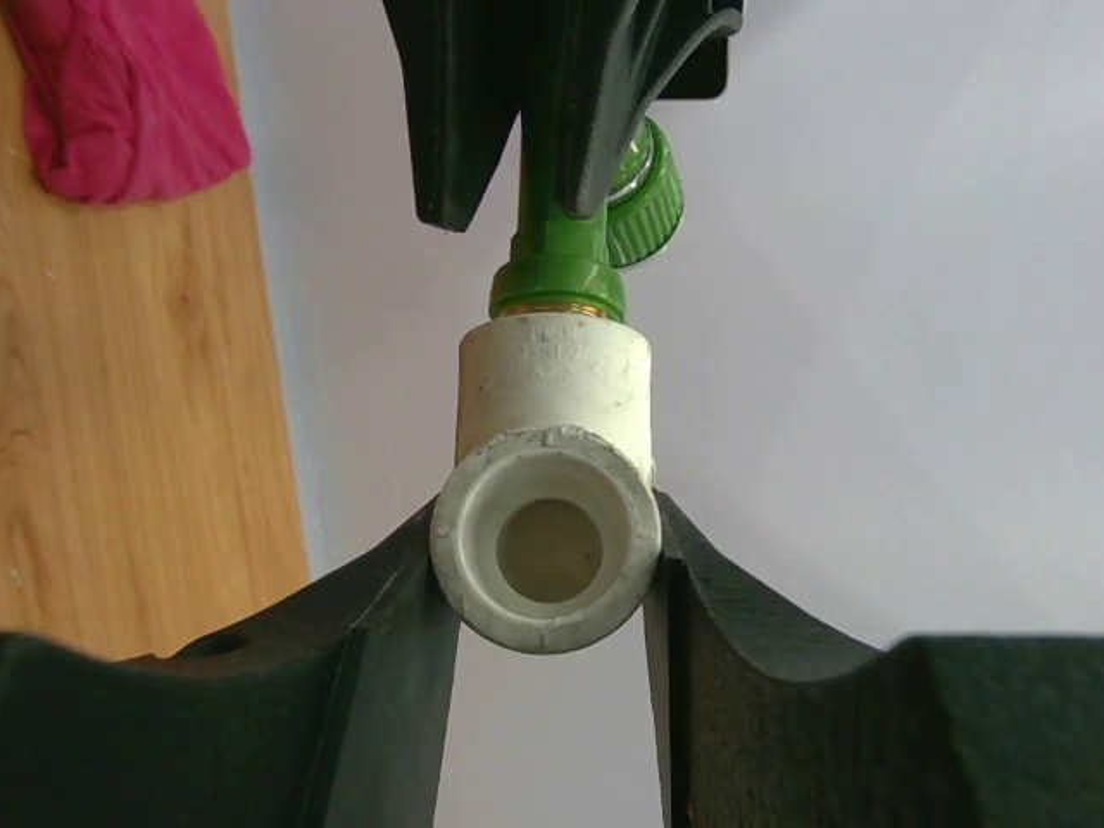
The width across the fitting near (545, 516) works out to 3 centimetres.
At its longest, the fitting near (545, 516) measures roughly 6 centimetres.
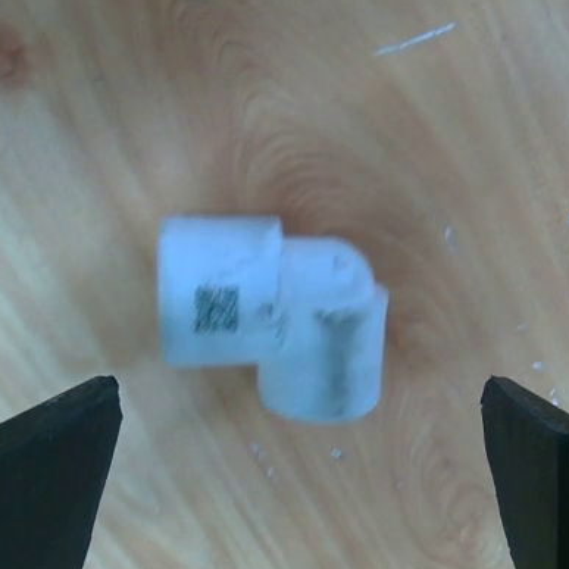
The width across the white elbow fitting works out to 6 centimetres.
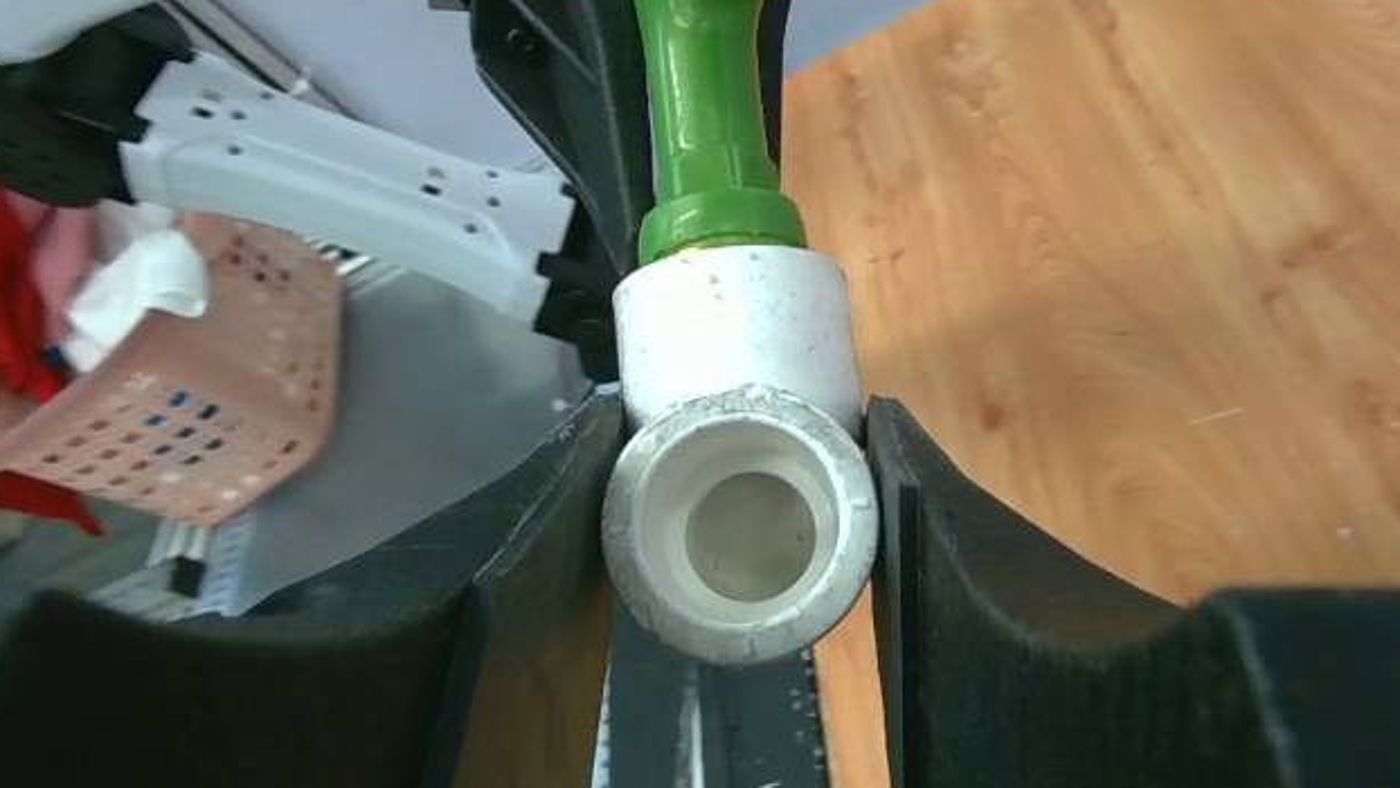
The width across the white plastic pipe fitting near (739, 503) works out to 3 centimetres.
